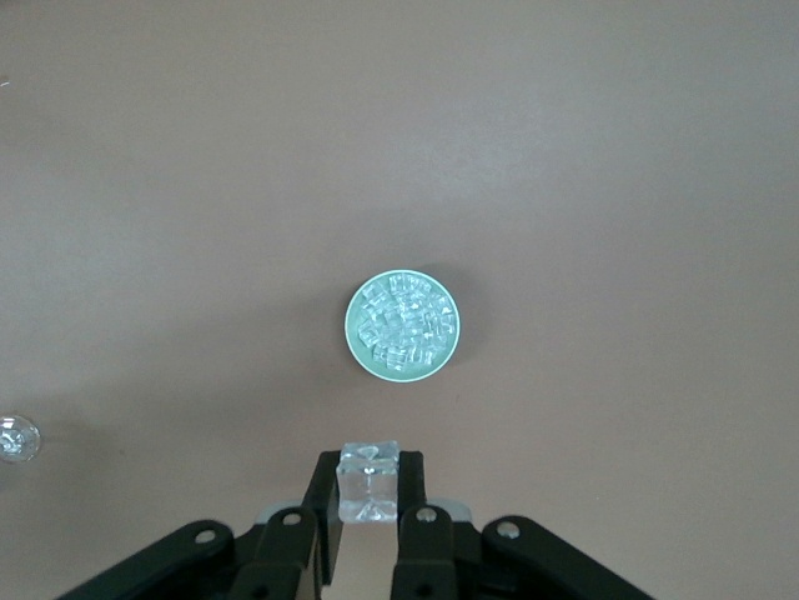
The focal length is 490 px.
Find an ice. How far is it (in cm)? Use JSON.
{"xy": [367, 471], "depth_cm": 15.7}
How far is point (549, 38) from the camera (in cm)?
55.7
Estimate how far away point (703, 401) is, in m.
0.63
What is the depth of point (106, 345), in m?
0.63
